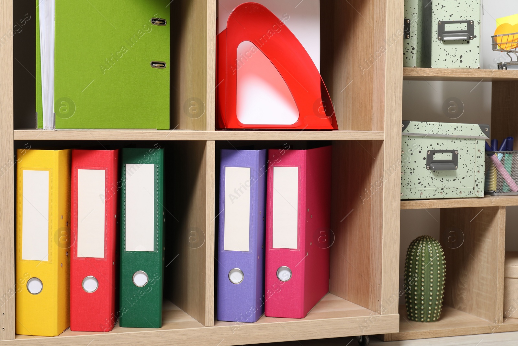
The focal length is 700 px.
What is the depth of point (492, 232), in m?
1.49
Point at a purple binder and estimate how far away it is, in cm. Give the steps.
Position in the image: (241, 235)
Endpoints: (240, 320), (243, 151)
Size in the image = sqrt((243 - 240)^2 + (320 - 151)^2) = 169 px
Real size: about 31.3 cm
Depth = focal length * real size / size in the image = 700 * 31.3 / 169 = 129.6 cm
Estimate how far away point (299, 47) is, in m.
1.38
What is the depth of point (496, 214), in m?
1.48
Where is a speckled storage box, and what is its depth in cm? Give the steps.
Position in the image: (442, 160)
Endpoints: (401, 167), (484, 153)
Size in the image = sqrt((484 - 401)^2 + (167 - 153)^2) = 84 px
Real size: about 17.4 cm
Depth = focal length * real size / size in the image = 700 * 17.4 / 84 = 145.0 cm
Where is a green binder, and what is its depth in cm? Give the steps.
Position in the image: (141, 237)
Endpoints: (141, 326), (142, 149)
Size in the image = sqrt((142 - 141)^2 + (326 - 149)^2) = 177 px
Real size: about 32.0 cm
Depth = focal length * real size / size in the image = 700 * 32.0 / 177 = 126.6 cm
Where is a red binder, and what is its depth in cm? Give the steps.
Position in the image: (93, 240)
Endpoints: (92, 330), (95, 151)
Size in the image = sqrt((95 - 92)^2 + (330 - 151)^2) = 179 px
Real size: about 31.7 cm
Depth = focal length * real size / size in the image = 700 * 31.7 / 179 = 124.0 cm
